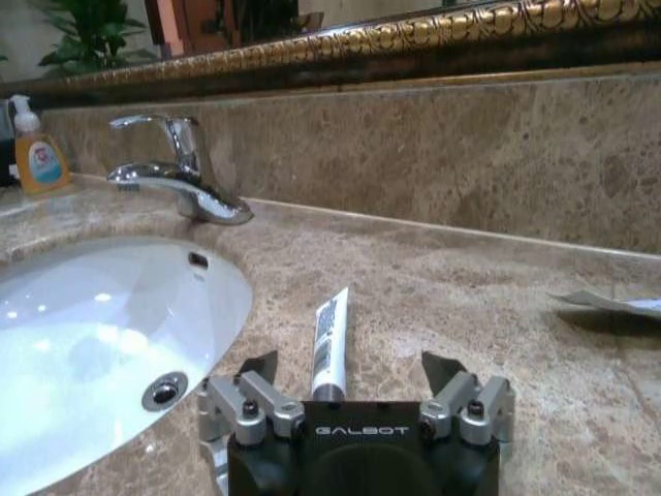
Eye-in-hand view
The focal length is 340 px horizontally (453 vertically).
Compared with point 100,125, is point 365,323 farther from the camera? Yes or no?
no
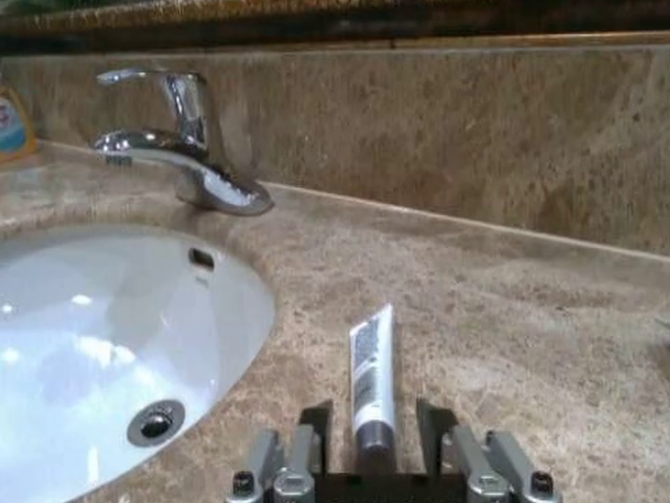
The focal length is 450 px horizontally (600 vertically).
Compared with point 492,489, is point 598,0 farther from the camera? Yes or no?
yes
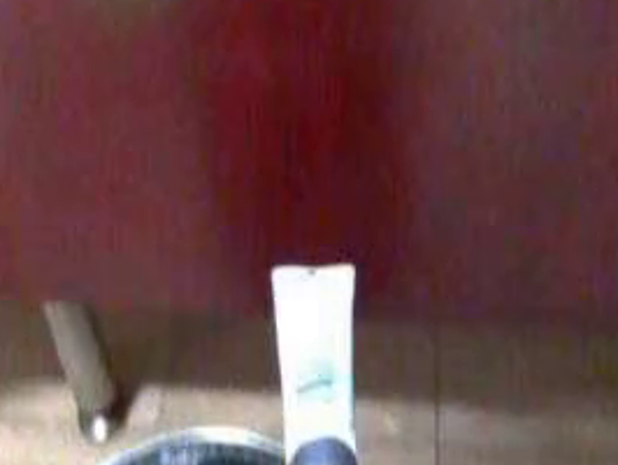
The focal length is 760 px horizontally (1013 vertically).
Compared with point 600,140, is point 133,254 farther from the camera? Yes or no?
yes
